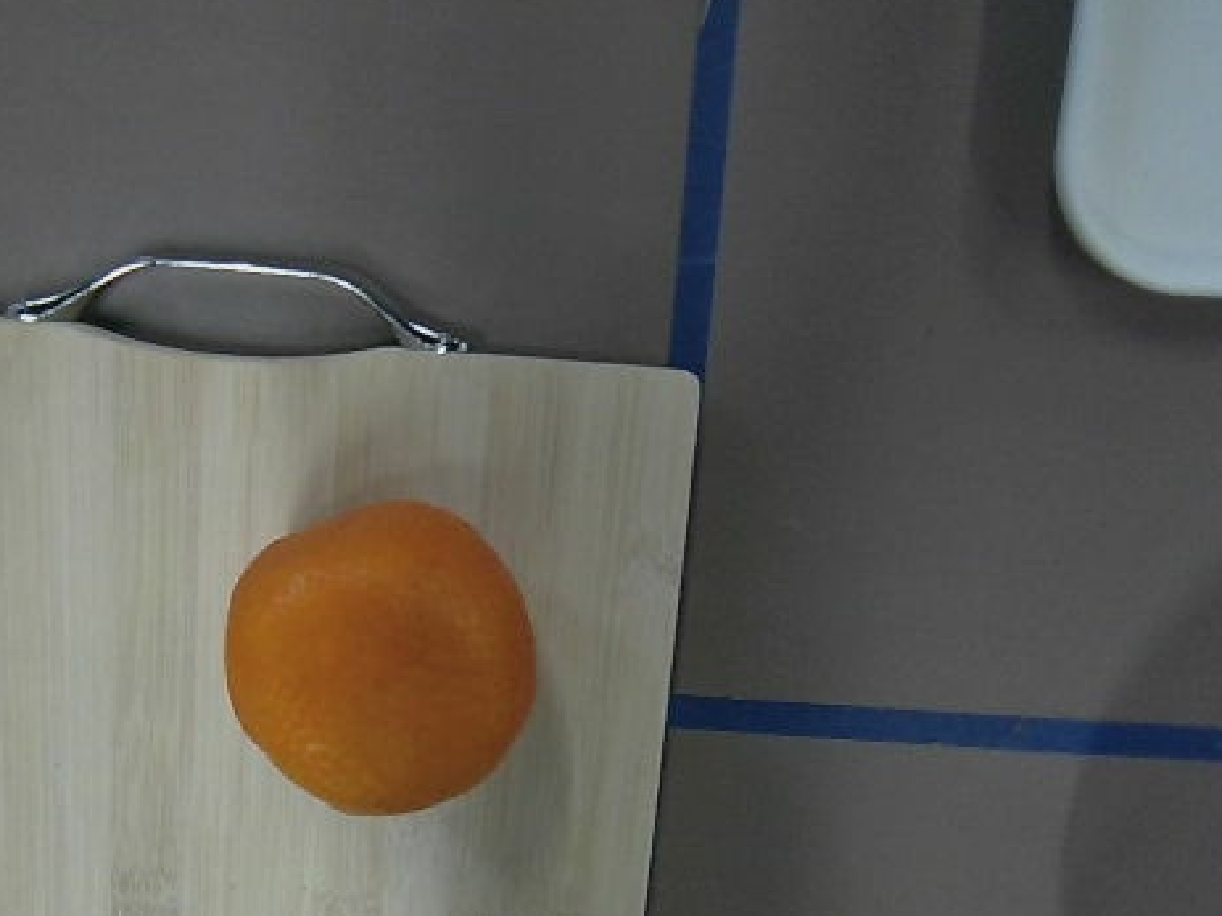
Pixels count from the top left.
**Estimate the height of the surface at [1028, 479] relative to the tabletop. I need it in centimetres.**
It's 0.0cm up.

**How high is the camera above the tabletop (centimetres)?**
It's 27.6cm up.

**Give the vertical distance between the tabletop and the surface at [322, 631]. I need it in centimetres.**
Its height is 4.8cm.

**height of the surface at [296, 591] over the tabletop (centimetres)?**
It's 4.1cm up.

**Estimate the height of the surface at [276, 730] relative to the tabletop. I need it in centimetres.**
Its height is 5.0cm.

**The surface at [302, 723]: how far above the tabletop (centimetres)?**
It's 5.2cm up.

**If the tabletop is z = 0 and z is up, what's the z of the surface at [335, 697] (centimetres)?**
It's 5.3cm up.

